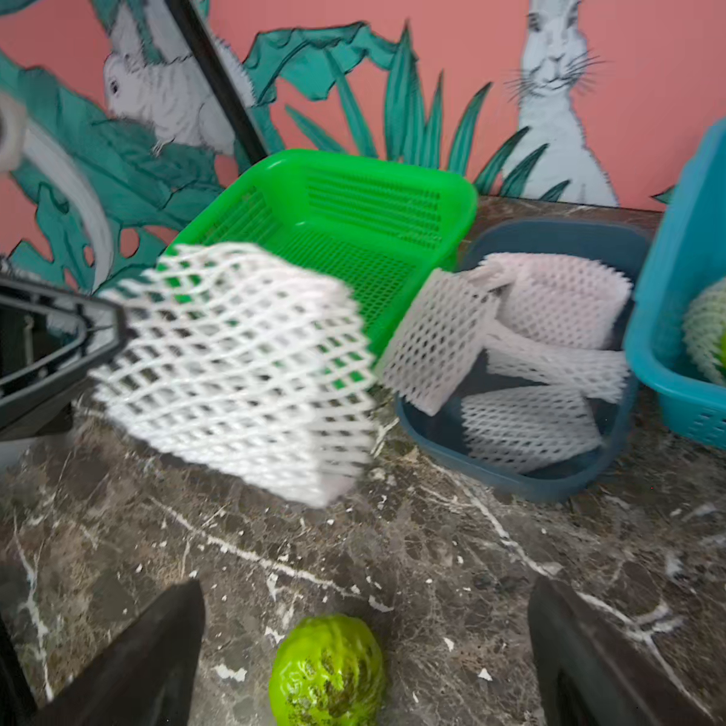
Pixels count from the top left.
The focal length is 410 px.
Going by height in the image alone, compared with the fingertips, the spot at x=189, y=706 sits lower.
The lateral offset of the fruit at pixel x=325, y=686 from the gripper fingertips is 2.1 centimeters left.
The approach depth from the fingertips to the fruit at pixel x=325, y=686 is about 7.6 centimeters.
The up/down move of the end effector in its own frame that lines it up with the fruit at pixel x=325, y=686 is 17.5 centimeters down.
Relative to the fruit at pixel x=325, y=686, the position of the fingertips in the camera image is higher.
